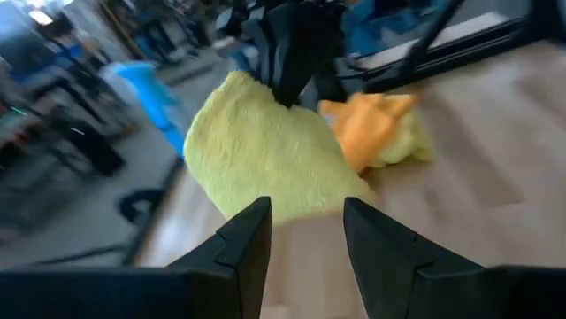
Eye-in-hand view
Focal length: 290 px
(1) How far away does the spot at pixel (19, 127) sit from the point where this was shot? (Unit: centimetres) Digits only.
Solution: 296.1
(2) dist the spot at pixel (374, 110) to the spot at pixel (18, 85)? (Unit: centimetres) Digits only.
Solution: 432.9
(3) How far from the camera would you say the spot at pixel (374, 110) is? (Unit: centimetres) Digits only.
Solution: 41.7
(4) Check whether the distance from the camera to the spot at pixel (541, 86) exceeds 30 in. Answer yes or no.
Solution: no
